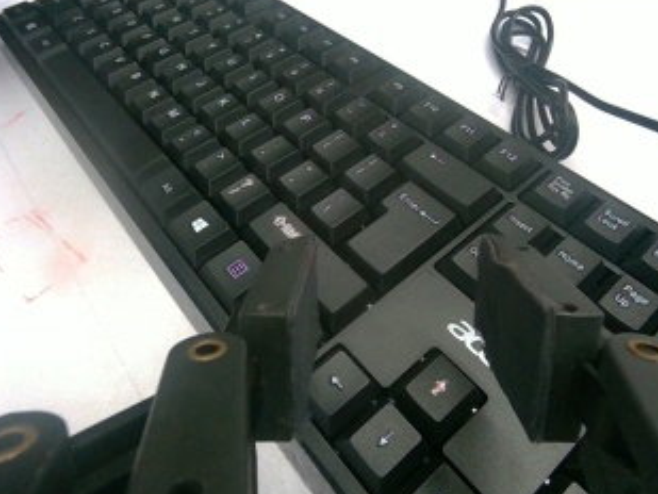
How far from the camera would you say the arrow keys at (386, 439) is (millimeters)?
Somewhere near 112 mm.

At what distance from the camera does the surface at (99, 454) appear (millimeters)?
Maybe 64 mm.

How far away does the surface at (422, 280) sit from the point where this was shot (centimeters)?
It's about 14.0 cm away.

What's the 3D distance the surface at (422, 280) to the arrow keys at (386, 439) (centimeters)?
It's about 4.9 cm.

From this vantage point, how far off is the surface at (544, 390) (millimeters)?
Looks like 71 mm.

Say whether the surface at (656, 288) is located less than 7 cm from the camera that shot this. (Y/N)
N

